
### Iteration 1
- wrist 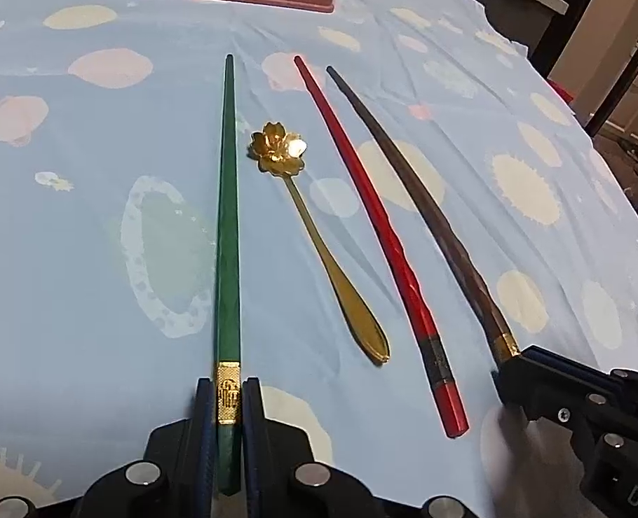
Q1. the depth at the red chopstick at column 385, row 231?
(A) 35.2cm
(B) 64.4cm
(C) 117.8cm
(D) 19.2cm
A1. D


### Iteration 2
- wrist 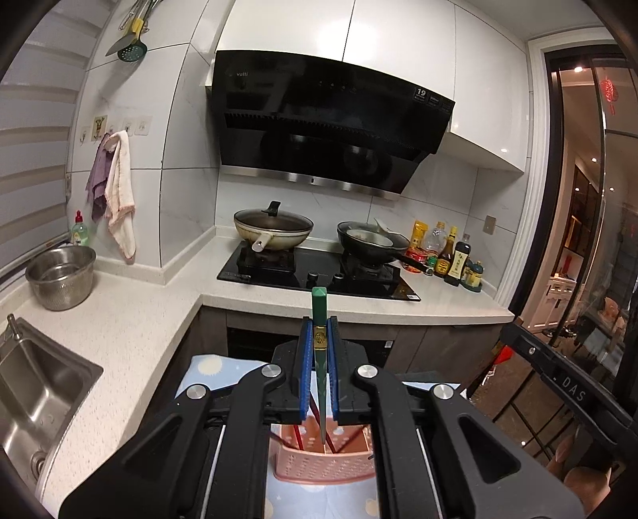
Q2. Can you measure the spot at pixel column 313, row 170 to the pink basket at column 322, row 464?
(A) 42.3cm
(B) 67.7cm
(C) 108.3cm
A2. C

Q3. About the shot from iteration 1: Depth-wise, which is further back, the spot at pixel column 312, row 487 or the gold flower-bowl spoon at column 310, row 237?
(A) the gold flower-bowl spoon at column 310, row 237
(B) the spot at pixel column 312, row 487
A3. A

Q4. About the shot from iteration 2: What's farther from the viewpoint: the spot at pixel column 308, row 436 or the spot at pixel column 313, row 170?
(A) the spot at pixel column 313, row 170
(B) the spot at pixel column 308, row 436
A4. A

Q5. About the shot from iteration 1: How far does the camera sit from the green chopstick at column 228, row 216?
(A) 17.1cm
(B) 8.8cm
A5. A

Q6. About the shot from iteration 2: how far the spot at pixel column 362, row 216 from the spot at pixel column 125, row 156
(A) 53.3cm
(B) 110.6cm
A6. B

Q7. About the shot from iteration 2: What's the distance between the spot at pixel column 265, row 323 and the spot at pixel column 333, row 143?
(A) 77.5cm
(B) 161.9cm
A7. A

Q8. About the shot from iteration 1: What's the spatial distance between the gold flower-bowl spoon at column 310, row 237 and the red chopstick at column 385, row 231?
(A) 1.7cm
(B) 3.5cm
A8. B

